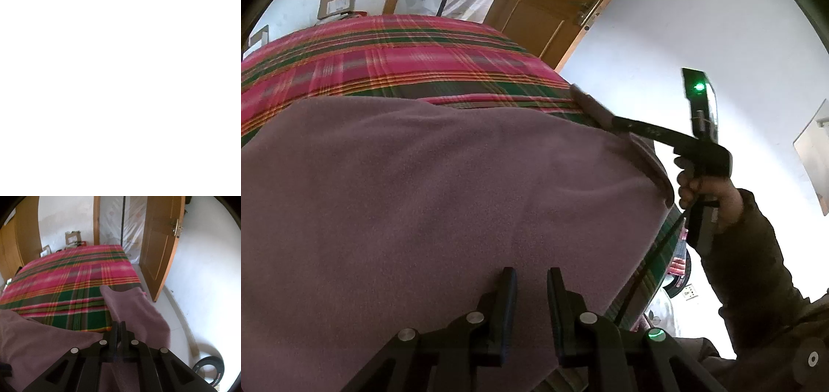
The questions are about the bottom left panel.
Looking at this photo, what's the depth of the garment at 135,304?
Answer: approximately 17.5cm
distance from camera to the open wooden door at 159,249?
Answer: approximately 87.5cm
Estimate the distance from the camera to the plaid cover at 67,280.
Answer: approximately 24.4cm
Depth-wise, the spot at 191,294 or the spot at 65,293: which comes first?
Answer: the spot at 65,293
Depth check: is the spot at 150,293 in front of the spot at 76,274 from the camera's point of view? (Y/N)
Answer: N
I'm trying to figure out if the spot at 136,247 or the spot at 156,335 is closer to the camera. Which?
Answer: the spot at 156,335
